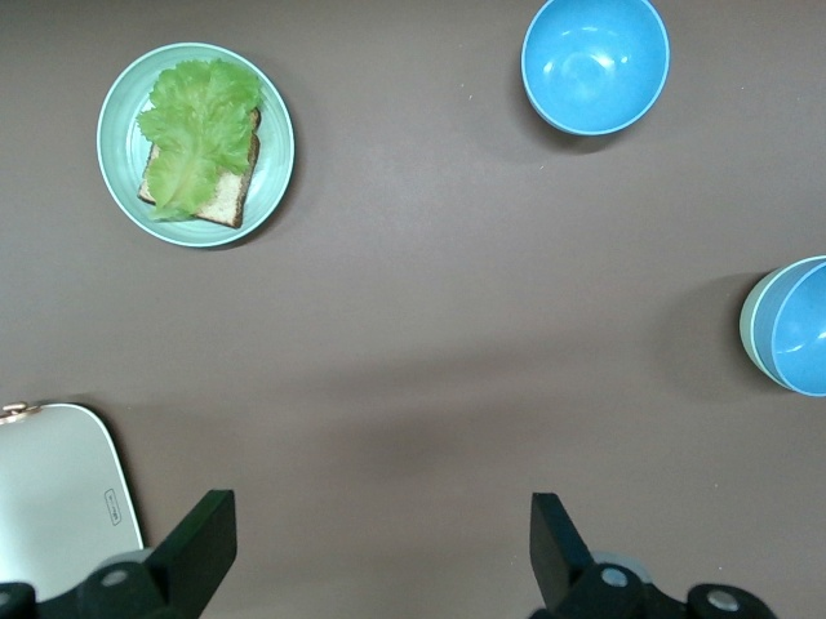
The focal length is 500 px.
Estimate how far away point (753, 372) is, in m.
0.54
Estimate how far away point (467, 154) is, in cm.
51.8
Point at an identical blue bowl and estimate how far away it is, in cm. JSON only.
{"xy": [778, 295], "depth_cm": 46.1}
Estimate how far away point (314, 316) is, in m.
0.54
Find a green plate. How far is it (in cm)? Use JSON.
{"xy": [121, 142], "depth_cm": 51.5}
